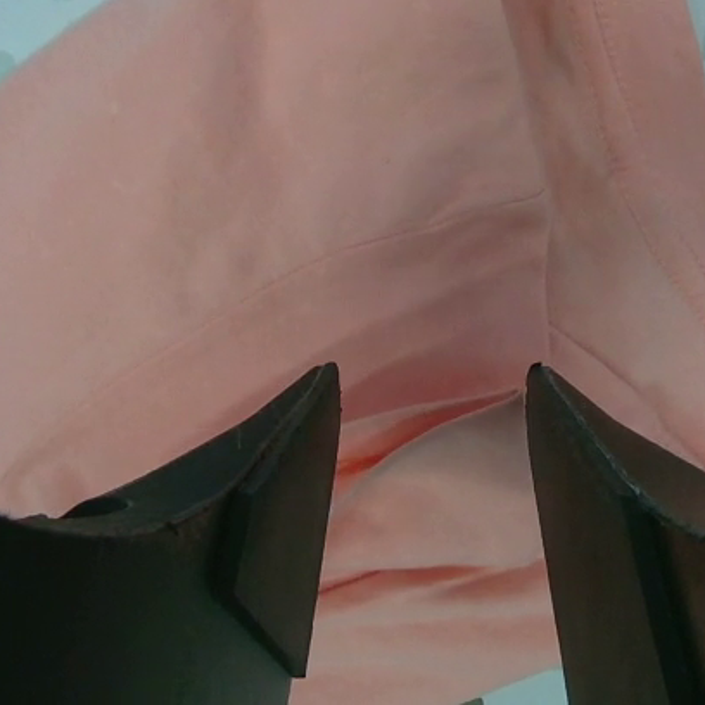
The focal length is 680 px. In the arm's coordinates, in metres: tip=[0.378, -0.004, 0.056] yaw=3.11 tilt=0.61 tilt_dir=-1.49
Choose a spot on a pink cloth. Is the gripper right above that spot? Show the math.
Pink cloth: pixel (394, 133)
Where the gripper would land: (443, 326)
Error right in the picture ~ -0.013 m
Error up in the picture ~ 0.052 m
Picture right, in the arm's axes = (cos(yaw), sin(yaw)) = (cos(3.11), sin(3.11)) = (-1.000, 0.032)
Picture up, in the arm's axes = (-sin(yaw), cos(yaw)) = (-0.032, -1.000)
Move = error right * picture right + error up * picture up = -0.013 * (-1.000, 0.032) + 0.052 * (-0.032, -1.000) = (0.011, -0.052) m
New position = tip + move = (0.378, -0.004) + (0.011, -0.052) = (0.389, -0.056) m
Length of the move = sqrt(0.011**2 + (-0.052)**2) = 0.053 m
Lined up (within 0.02 m)? 0.053 >= 0.02, so no
